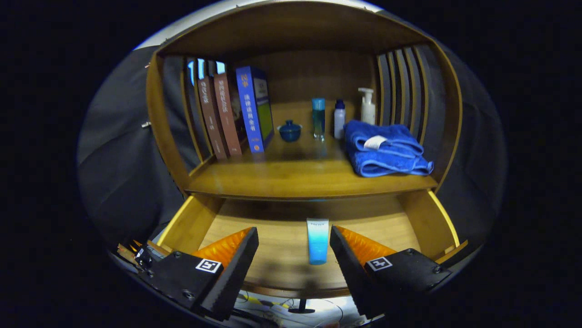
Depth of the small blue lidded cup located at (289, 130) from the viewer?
17.0 in.
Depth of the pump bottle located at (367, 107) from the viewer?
15.4 in.
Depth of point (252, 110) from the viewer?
13.7 in.
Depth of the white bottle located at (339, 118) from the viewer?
16.8 in.
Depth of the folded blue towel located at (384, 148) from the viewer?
9.7 in.
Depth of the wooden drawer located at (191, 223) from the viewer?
9.1 in.
